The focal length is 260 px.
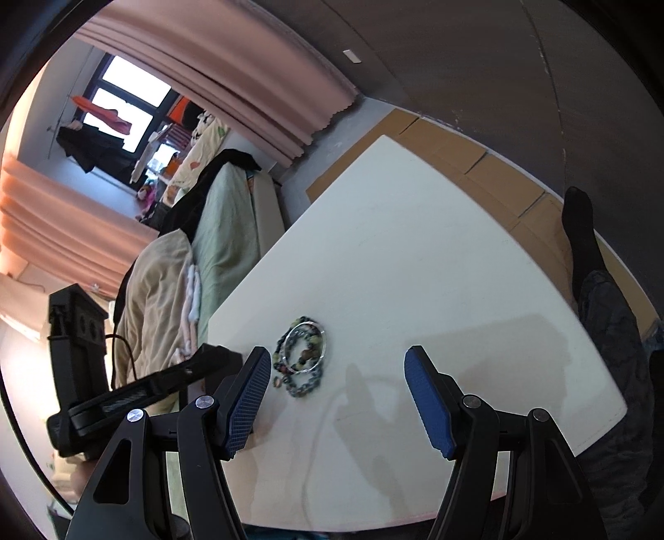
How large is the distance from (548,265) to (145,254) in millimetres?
1162

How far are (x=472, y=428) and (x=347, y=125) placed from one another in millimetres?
1650

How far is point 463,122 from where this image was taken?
2.191ft

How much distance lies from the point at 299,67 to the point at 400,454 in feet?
5.413

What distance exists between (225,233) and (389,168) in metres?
0.626

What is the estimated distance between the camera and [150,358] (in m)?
0.477

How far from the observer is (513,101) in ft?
1.165

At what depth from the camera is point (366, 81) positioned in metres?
1.066

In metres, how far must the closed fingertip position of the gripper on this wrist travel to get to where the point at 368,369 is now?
0.072

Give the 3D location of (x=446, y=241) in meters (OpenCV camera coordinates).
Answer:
(0.085, -0.034, 0.180)

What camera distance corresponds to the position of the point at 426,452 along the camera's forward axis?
133 millimetres

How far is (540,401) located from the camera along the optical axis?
0.320ft

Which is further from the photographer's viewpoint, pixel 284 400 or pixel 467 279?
pixel 284 400

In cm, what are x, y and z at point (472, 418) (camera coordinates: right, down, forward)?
(4.4, 4.2, 6.5)

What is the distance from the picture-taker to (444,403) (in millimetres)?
75

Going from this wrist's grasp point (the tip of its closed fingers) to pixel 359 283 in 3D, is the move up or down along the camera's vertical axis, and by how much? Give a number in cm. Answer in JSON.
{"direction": "up", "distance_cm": 3.9}

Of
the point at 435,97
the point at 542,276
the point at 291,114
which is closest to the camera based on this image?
the point at 542,276

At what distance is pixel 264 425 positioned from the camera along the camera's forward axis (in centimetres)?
24.7

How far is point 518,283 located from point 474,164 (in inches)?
29.69

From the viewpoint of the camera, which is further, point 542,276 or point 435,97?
point 435,97

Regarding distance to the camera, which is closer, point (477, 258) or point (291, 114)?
point (477, 258)

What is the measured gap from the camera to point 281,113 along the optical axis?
4.146 feet

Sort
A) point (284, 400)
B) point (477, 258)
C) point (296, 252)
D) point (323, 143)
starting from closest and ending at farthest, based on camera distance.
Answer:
1. point (477, 258)
2. point (284, 400)
3. point (296, 252)
4. point (323, 143)

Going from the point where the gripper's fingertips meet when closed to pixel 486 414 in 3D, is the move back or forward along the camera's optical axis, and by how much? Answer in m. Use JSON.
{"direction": "back", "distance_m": 0.064}

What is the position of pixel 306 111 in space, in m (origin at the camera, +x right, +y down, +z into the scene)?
(-0.178, -1.071, 1.297)

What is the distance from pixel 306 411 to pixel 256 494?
140 millimetres

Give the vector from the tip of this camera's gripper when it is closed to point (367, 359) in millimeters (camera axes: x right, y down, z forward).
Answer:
(24, 22, 67)
